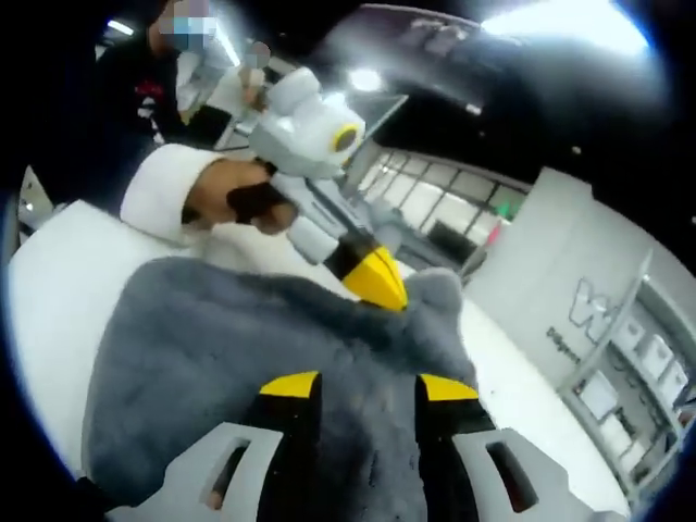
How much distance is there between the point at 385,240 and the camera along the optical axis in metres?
2.322

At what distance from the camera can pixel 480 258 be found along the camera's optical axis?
2.471 meters

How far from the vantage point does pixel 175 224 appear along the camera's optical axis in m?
0.153

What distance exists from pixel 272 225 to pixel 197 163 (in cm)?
9.5

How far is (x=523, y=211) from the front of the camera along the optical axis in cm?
223.8

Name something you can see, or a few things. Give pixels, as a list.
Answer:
- towel (196, 348)
- white sleeve (163, 190)

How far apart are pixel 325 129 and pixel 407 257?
2222mm

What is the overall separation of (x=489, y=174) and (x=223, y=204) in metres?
4.423

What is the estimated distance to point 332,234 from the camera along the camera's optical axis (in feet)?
0.497

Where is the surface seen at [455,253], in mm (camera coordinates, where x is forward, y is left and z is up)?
(3397, -1433, 264)

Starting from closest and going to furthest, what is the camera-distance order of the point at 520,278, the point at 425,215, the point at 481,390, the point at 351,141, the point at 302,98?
1. the point at 302,98
2. the point at 351,141
3. the point at 481,390
4. the point at 520,278
5. the point at 425,215

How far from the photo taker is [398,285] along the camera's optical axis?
0.572 feet

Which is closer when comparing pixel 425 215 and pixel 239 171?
pixel 239 171

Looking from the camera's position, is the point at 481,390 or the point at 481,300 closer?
the point at 481,390

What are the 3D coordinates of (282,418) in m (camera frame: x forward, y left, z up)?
(0.066, 0.028, -0.052)

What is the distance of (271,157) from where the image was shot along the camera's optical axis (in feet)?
0.477

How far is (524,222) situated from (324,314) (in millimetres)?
2871

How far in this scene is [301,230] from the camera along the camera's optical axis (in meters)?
0.146
